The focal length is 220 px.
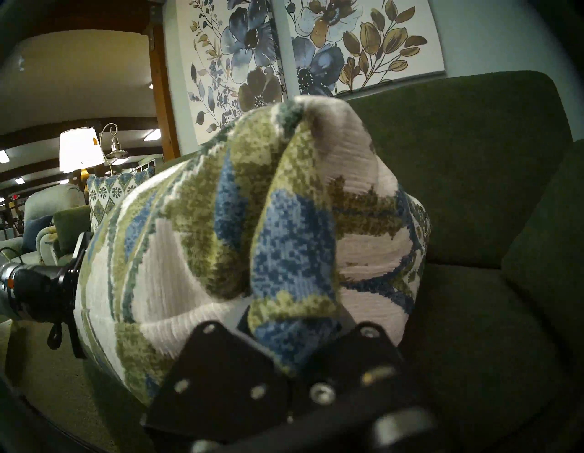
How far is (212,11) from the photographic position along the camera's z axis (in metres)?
1.119

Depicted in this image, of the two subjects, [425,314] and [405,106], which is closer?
[425,314]

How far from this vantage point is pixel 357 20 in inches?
29.46

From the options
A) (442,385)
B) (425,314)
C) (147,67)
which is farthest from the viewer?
(147,67)

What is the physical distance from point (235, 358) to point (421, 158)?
1.730ft

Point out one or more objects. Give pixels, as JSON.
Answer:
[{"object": "cushion", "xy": [221, 237]}]

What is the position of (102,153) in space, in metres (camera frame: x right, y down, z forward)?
(-1.445, -0.557, 1.505)

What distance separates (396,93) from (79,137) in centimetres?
199.7

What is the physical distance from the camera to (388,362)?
6.0cm

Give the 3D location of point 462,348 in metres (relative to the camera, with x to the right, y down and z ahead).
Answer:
(0.195, 0.139, 0.210)

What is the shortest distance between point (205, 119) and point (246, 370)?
1.663 m

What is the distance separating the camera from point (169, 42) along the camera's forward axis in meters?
1.509

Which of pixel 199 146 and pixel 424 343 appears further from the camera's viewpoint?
pixel 199 146

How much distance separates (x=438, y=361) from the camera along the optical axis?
205 mm

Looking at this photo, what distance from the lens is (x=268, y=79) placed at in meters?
1.070

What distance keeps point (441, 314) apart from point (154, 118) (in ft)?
19.054

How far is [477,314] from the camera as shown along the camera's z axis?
0.842ft

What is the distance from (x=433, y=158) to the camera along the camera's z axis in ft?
1.440
